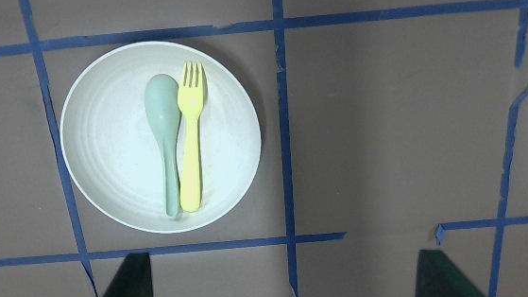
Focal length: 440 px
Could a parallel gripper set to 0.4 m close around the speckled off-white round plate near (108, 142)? yep
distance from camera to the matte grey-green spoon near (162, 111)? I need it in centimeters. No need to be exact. Estimated at 43 cm.
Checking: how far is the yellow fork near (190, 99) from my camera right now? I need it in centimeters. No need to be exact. Approximately 43 cm.
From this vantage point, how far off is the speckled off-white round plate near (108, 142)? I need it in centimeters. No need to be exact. 46 cm.
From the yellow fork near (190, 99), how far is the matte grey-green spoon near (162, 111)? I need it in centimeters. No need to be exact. Approximately 3 cm.
